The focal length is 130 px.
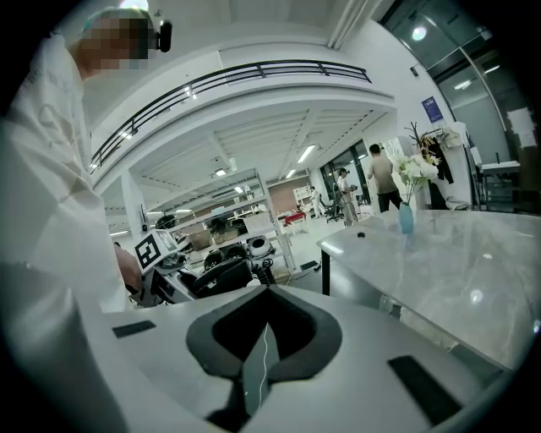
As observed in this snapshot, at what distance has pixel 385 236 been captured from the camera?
0.42 metres

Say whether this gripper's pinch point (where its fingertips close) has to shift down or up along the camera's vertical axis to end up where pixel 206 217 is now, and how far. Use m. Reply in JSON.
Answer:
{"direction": "up", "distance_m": 0.081}

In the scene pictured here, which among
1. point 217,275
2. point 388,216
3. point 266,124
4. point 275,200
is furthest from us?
point 275,200

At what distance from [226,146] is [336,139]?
11.013 ft

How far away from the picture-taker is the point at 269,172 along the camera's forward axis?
4.09 metres

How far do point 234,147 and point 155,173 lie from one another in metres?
1.88

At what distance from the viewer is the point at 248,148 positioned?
9.220 feet

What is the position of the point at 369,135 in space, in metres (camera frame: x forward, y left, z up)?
(2.489, -2.625, 2.215)

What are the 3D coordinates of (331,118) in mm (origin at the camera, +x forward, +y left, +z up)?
(2330, -1428, 2338)

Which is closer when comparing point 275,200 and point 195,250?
point 195,250

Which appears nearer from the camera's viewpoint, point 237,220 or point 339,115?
point 237,220

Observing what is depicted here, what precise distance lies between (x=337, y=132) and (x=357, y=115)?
0.79 metres

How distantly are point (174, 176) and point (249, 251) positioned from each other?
2.80 meters

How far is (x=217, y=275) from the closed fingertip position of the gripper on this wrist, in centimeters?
16.2

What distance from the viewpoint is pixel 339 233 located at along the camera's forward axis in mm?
657

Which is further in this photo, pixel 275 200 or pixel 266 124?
pixel 275 200

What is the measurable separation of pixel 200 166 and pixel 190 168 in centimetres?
25.6

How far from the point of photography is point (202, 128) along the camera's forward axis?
4.736 feet

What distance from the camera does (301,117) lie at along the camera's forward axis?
6.911ft

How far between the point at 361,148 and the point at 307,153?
1799 millimetres

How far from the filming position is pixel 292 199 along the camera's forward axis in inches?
176.36

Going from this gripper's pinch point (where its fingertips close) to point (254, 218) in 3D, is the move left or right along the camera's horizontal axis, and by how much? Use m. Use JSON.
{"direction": "left", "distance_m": 0.198}

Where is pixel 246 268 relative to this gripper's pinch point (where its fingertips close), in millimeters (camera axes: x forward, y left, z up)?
(125, 38, -39)

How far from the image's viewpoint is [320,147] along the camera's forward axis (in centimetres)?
324.8

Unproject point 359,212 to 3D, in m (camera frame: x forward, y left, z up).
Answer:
(3.861, -3.079, 0.247)

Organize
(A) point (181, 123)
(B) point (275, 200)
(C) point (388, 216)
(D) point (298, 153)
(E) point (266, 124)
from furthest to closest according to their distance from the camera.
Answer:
(B) point (275, 200)
(D) point (298, 153)
(E) point (266, 124)
(A) point (181, 123)
(C) point (388, 216)

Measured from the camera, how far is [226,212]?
168.2 cm
